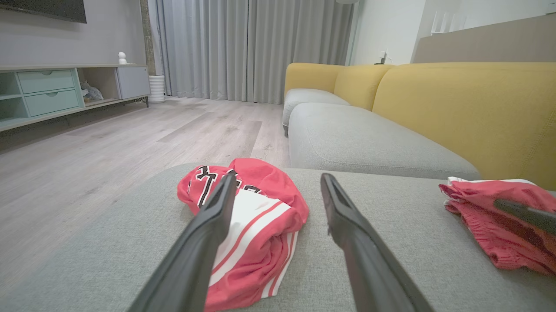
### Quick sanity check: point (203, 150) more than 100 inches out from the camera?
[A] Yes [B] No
B

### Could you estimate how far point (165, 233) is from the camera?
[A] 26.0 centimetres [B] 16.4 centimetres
A

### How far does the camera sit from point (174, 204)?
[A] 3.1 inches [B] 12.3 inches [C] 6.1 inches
B

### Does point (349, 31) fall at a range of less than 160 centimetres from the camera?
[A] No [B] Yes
A

